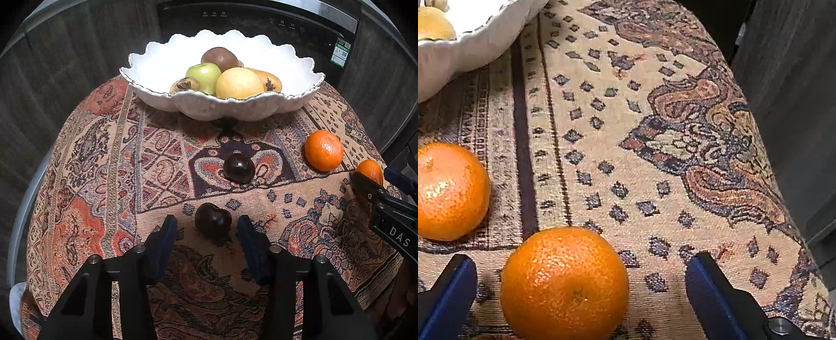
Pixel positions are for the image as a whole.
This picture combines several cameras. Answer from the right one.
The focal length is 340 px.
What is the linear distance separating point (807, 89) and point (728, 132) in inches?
11.04

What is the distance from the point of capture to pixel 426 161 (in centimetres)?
12.6

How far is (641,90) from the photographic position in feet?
0.732

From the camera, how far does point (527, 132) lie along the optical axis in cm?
18.7

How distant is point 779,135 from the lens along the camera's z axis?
0.485 meters

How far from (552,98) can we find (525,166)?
55mm

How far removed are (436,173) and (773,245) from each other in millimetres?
169

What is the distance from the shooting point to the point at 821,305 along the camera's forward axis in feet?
0.489

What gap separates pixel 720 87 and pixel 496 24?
162mm

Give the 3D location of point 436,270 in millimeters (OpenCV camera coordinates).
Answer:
(-86, 47, 132)

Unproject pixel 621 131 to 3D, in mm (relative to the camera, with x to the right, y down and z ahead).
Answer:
(-3, -22, 198)

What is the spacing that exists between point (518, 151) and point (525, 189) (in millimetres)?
26

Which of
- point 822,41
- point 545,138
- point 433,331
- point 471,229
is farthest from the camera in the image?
point 822,41

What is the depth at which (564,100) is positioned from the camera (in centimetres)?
20.6

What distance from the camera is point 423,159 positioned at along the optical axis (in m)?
0.126

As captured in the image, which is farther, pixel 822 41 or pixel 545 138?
pixel 822 41

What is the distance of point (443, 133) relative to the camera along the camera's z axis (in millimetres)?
178

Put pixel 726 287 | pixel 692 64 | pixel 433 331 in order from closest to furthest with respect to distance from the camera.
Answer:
pixel 433 331
pixel 726 287
pixel 692 64

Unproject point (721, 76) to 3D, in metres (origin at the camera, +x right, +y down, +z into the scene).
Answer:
(0.075, -0.072, 0.249)

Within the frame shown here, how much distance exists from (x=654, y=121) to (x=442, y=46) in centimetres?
13.0

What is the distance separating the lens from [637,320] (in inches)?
5.31

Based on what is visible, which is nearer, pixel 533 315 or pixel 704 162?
pixel 533 315

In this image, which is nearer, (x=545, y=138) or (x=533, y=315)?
(x=533, y=315)
